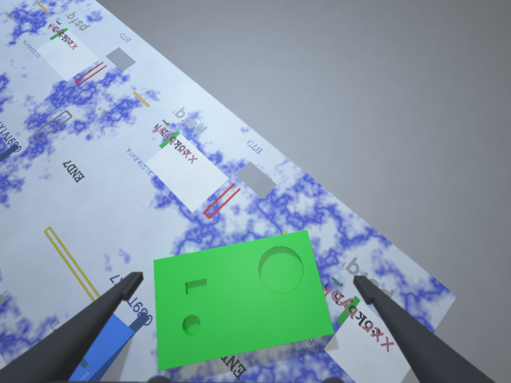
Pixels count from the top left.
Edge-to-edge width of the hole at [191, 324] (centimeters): 2.0 cm
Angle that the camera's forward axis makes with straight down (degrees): 18 degrees
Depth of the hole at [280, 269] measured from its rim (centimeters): 0.6 cm
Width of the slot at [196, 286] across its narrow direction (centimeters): 1.3 cm
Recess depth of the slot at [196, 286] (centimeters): 0.6 cm
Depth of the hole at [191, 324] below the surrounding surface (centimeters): 0.8 cm
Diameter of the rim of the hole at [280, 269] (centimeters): 5.1 cm
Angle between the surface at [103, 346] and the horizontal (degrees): 41 degrees
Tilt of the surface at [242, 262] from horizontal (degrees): 0 degrees
